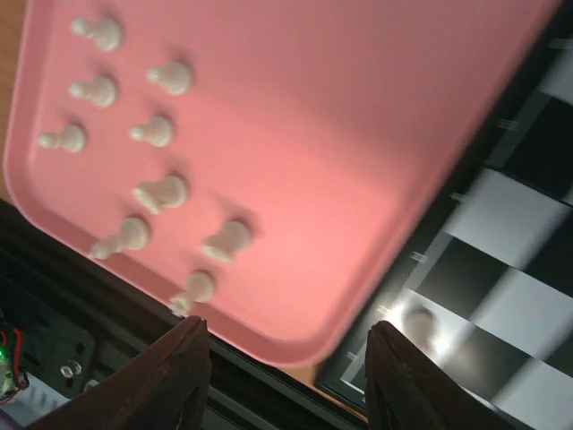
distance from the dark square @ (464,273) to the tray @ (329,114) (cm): 9
